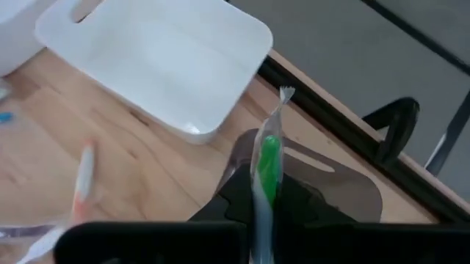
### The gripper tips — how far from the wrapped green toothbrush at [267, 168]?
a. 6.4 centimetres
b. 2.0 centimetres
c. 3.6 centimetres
b

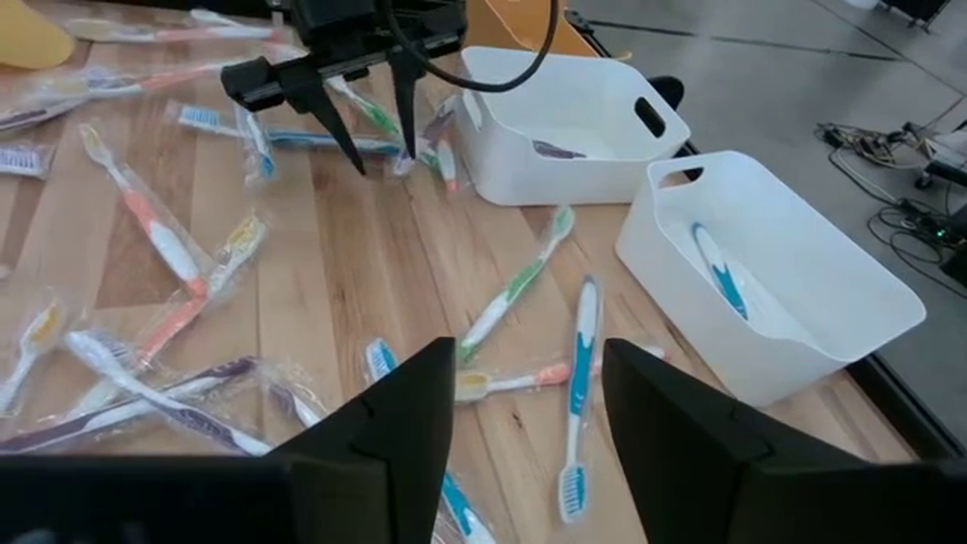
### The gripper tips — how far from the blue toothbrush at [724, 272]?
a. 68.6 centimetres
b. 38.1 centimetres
b

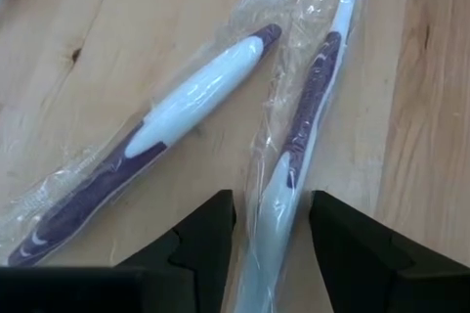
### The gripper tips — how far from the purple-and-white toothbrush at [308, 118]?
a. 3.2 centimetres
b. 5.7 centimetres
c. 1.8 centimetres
a

